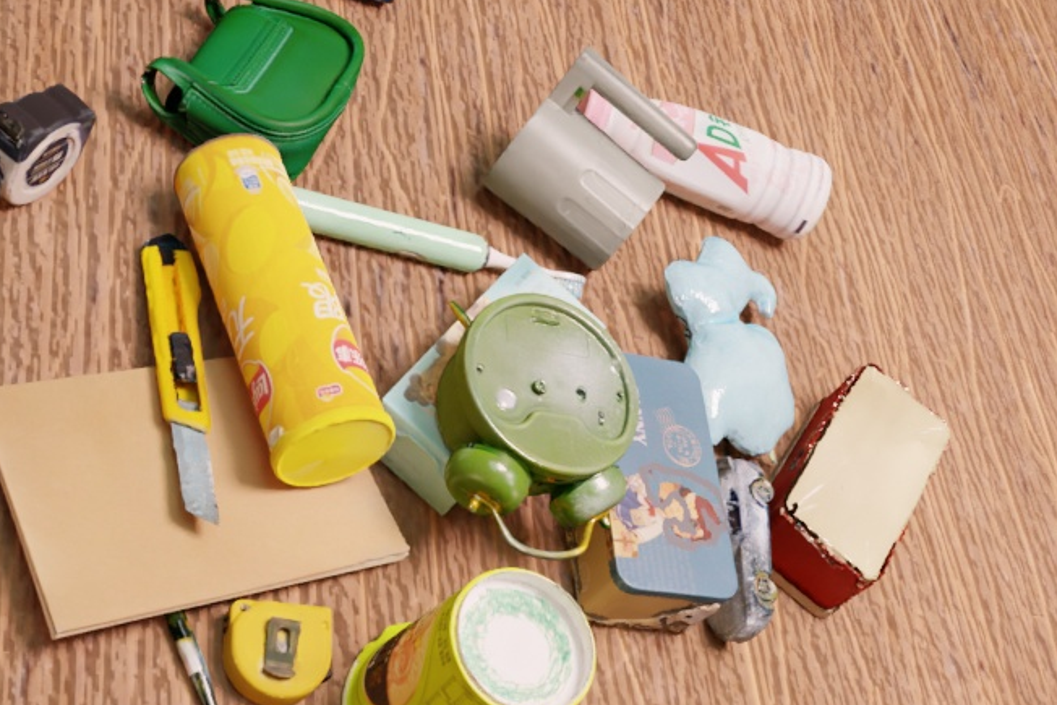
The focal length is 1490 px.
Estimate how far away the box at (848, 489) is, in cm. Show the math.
Opposite edges: (908, 391), (787, 594)
Real size parallel to the image plane ≈ 16.0 cm
Apparent size = √((908 - 787)² + (594 - 391)²) = 236 px
Depth = focal length × real size / apparent size = 1490 × 16.0 / 236 = 101.0 cm
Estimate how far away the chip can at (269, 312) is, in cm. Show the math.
Opposite edges: (220, 136), (342, 481)
Real size parallel to the image plane ≈ 21.5 cm
Apparent size = √((342 - 220)² + (481 - 136)²) = 366 px
Depth = focal length × real size / apparent size = 1490 × 21.5 / 366 = 87.5 cm
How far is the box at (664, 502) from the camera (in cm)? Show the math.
Opposite edges: (664, 360), (652, 628)
Real size parallel to the image plane ≈ 16.9 cm
Apparent size = √((664 - 652)² + (628 - 360)²) = 268 px
Depth = focal length × real size / apparent size = 1490 × 16.9 / 268 = 94.0 cm
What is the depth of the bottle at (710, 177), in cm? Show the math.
Opposite edges: (578, 105), (828, 203)
Real size parallel to the image plane ≈ 20.2 cm
Apparent size = √((828 - 578)² + (203 - 105)²) = 269 px
Depth = focal length × real size / apparent size = 1490 × 20.2 / 269 = 111.9 cm
